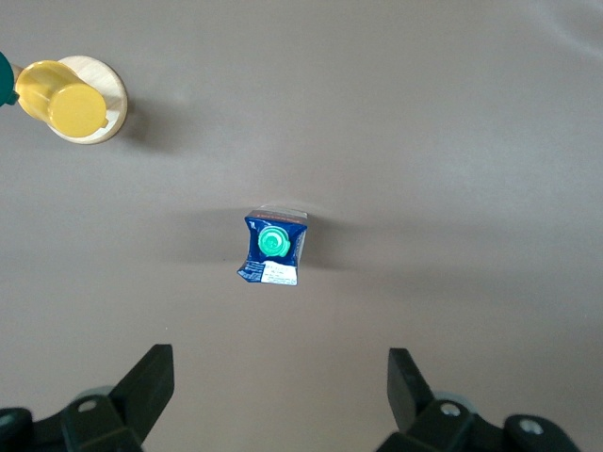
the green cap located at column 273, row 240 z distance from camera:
40 centimetres.
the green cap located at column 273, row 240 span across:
3 centimetres.
